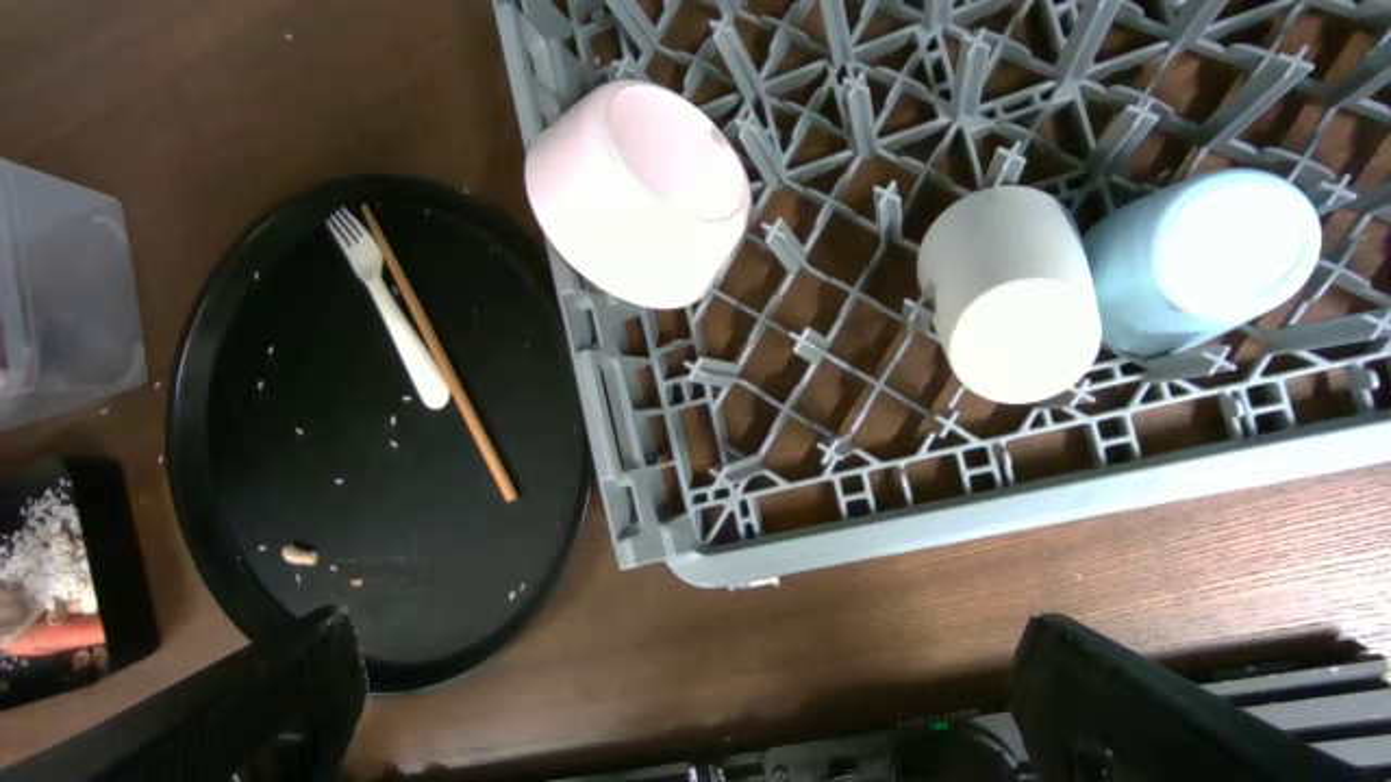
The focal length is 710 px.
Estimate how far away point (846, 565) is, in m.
0.410
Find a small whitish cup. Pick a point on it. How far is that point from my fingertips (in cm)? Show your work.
Where the fingertips would meet: pixel (687, 648), depth ≈ 9.5 cm
Small whitish cup: pixel (1003, 259), depth ≈ 28.3 cm
Ahead = object depth - fingertip depth = 28.3 - 9.5 = 18.8 cm
Right of the fingertips ≈ 12.6 cm
Down from the fingertips ≈ -8.7 cm
Straight-line distance = √(ahead² + right² + down²) = √(18.8² + 12.6² + (-8.7)²) = 24.2 cm
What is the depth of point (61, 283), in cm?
52.0
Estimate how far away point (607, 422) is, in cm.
35.0
